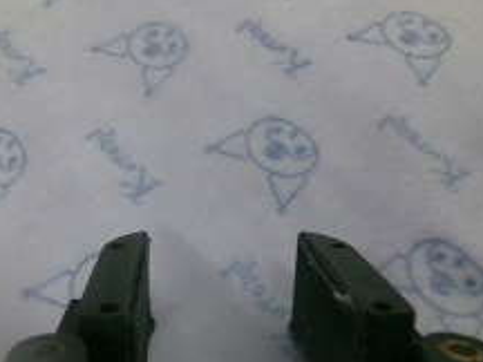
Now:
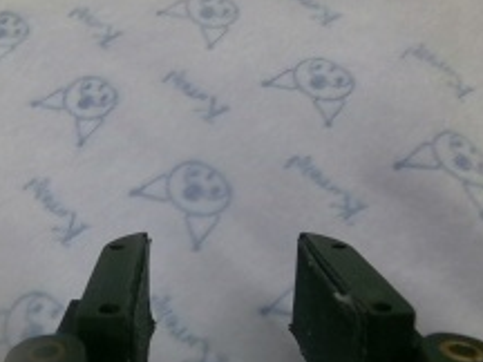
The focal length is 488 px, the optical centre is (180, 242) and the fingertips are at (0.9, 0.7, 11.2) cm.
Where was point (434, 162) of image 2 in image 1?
out of view
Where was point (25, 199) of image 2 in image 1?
[89, 151]
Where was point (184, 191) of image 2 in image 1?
[266, 149]
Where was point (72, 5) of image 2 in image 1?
out of view
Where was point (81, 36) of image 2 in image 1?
out of view
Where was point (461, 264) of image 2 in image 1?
out of view
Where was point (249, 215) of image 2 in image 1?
[339, 178]
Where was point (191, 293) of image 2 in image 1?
[277, 260]
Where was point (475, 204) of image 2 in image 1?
out of view
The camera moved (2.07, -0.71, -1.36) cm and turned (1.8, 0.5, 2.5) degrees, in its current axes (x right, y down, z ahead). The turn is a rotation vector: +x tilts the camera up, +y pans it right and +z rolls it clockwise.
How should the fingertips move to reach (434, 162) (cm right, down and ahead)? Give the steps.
In image 1: out of view, so can't triangulate
Depth ≈ 15.0 cm
Right of the camera = (x - centre x) · depth / focal length = (434 - 180) · 15.0 / 488 = 7.8 cm
Down from the camera = (y - centre y) · depth / focal length = (162 - 242) · 15.0 / 488 = -2.5 cm
Offset = (right, down, depth) - fingertips = (7.8, -2.5, 15.0) - (0.9, 0.7, 11.2) = (6.9, -3.2, 3.8) cm
Would the fingertips close on that exact spot? no
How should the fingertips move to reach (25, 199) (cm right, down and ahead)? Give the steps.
In image 1: (89, 151)
Lens distortion: small
Without the rotation = (89, 151) rotated by (-1.8, -0.5, -2.5) degrees = (82, 171)
Disparity in x = 82 - 25 = 57 px
Pixels from centre = 82 - 180 = -98 px
Depth = (focal length · move right - pixels from centre · move ahead) / disparity = (488 · 2.07 - (-98) · (-1.36)) / 57 = (1010.16 - 133.28) / 57 = 876.88 / 57 = 15.4 cm
Right of the camera = (x - centre x) · depth / focal length = (25 - 180) · 15.4 / 488 = -4.9 cm
Down from the camera = (y - centre y) · depth / focal length = (199 - 242) · 15.4 / 488 = -1.4 cm
Offset = (right, down, depth) - fingertips = (-4.9, -1.4, 15.4) - (0.9, 0.7, 11.2) = (-5.8, -2.1, 4.2) cm
Would the fingertips close on that exact spot? no
